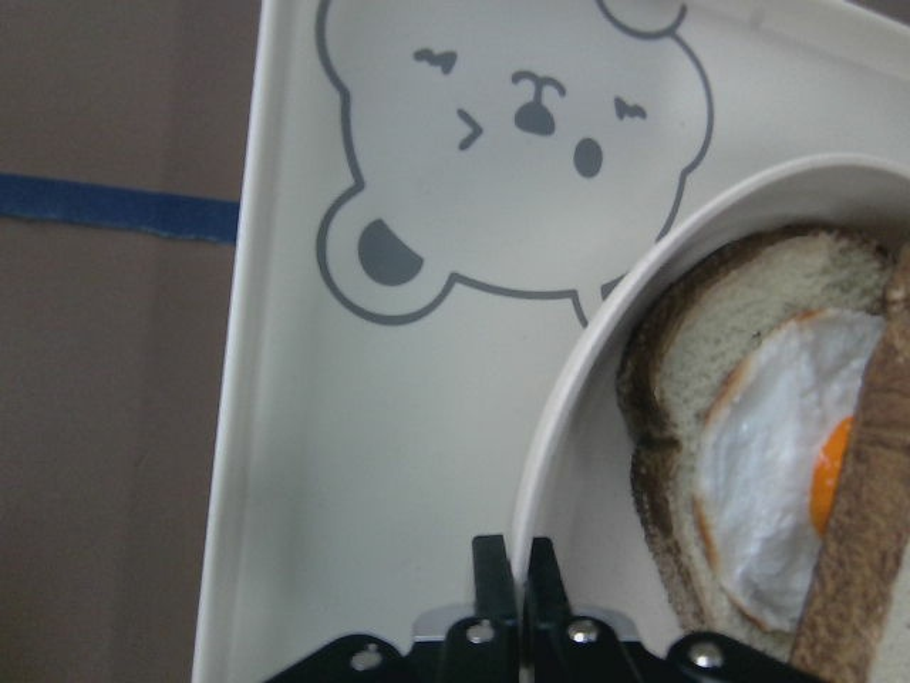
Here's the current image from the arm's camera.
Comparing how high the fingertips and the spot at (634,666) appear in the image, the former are higher.
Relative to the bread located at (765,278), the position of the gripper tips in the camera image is lower.
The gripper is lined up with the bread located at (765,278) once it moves 3 inches to the right and 3 inches up.
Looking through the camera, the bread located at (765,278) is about 7 inches away.
